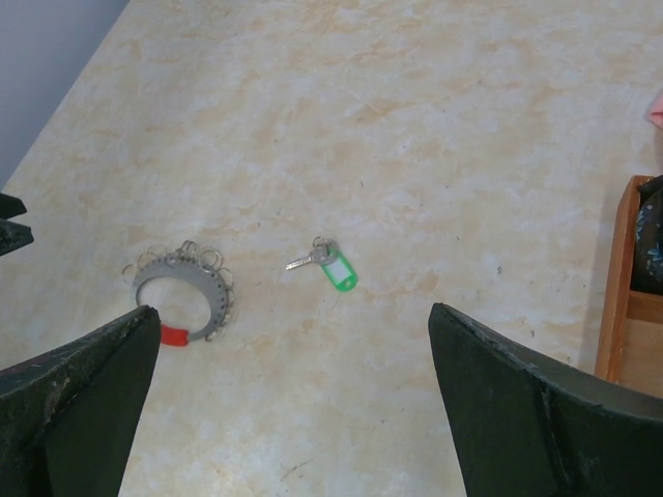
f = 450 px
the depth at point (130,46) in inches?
about 28.5 in
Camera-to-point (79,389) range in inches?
about 3.6 in
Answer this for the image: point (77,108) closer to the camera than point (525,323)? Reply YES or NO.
NO
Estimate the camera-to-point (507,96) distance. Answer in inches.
about 17.5 in
